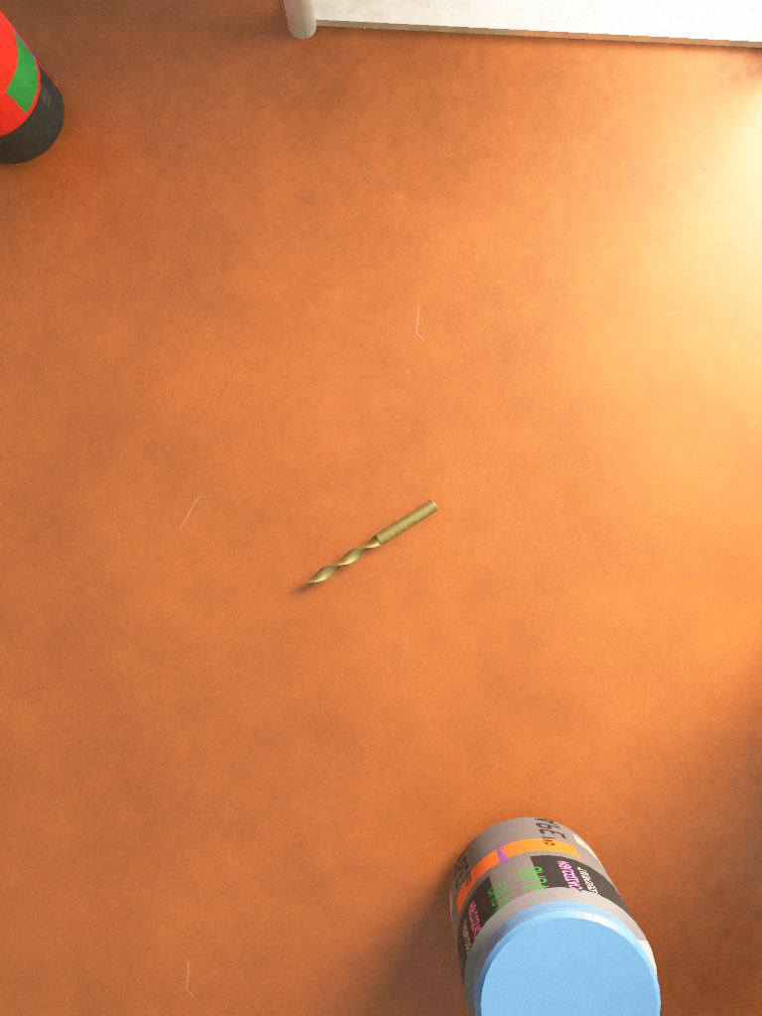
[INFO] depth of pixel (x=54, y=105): 55.2 centimeters
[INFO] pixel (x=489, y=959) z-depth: 44.6 centimeters
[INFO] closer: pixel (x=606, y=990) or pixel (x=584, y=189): pixel (x=606, y=990)
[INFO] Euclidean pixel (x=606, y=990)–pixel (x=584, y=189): 37.4 centimeters
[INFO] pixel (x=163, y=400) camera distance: 57.4 centimeters
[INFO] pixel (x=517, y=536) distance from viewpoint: 57.4 centimeters
